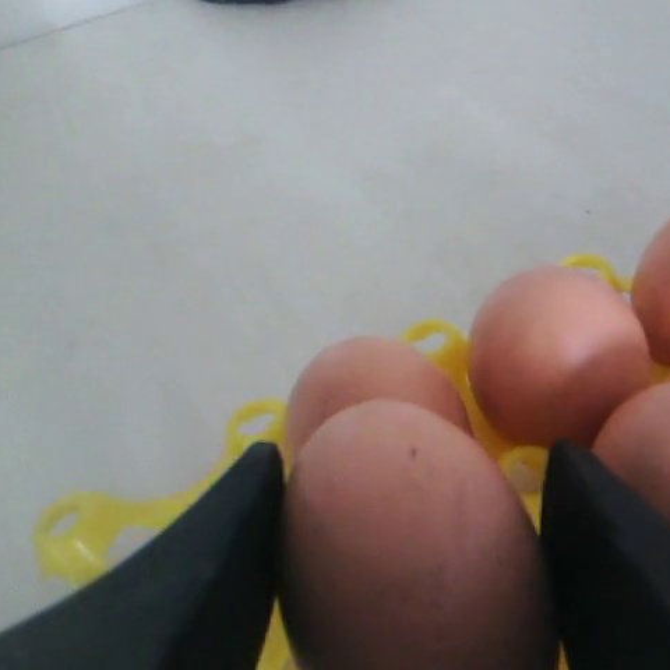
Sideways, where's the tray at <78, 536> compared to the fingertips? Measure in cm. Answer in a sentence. In the left-right direction, the tray at <78, 536> is displaced from the claw by 8 cm left.
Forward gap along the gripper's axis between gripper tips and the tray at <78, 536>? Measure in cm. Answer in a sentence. Depth-wise, along the approach, the tray at <78, 536> lies in front of the fingers by 3 cm.
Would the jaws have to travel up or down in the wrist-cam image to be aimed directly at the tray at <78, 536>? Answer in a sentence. In the wrist camera image, pointing straight at the tray at <78, 536> requires the gripper to move down.
